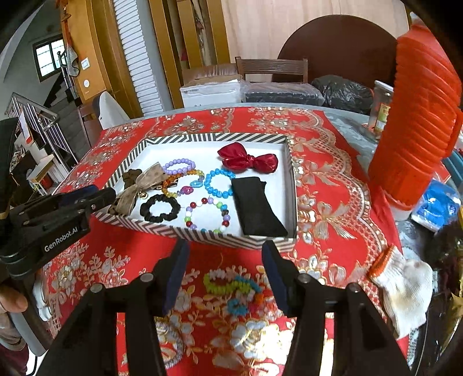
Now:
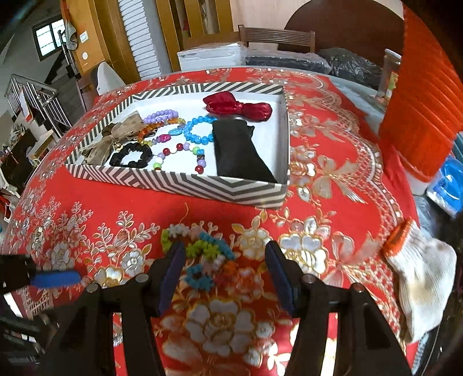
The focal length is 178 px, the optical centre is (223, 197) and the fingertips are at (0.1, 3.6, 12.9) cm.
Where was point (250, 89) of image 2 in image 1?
[257, 139]
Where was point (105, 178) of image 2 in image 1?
[138, 228]
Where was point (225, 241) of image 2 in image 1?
[253, 279]
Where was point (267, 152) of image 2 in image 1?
[277, 204]
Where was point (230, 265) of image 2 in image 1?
[259, 296]
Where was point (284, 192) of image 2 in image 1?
[294, 243]
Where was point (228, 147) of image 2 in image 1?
[248, 205]
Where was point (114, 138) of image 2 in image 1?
[139, 188]
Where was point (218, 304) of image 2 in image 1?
[252, 323]
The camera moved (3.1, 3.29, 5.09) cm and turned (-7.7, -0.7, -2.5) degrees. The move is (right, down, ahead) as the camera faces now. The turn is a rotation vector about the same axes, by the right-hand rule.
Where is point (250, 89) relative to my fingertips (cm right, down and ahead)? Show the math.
Match in image 1: (257, 139)
Lens distortion: too large to triangulate
Estimated depth ≈ 26.6 cm
Right of the camera ≈ 4.7 cm
Down from the camera ≈ -19.0 cm
From the fingertips = (right, down, depth) - fingertips = (4.7, -19.0, 26.6) - (0.1, 3.6, 12.9) = (4.6, -22.6, 13.7) cm
Would the fingertips close on that exact spot? no
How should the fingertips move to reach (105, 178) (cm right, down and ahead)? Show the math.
Match in image 1: (138, 228)
Lens distortion: too large to triangulate
Estimated depth ≈ 19.2 cm
Right of the camera ≈ -15.3 cm
Down from the camera ≈ -2.5 cm
From the fingertips = (right, down, depth) - fingertips = (-15.3, -2.5, 19.2) - (0.1, 3.6, 12.9) = (-15.4, -6.1, 6.3) cm
Would the fingertips close on that exact spot? no
